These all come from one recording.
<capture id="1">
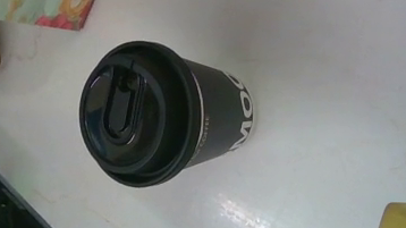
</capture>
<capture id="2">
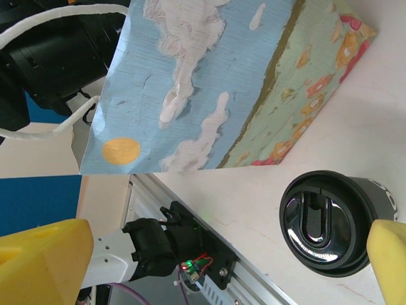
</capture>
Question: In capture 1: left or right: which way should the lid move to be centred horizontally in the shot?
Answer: right

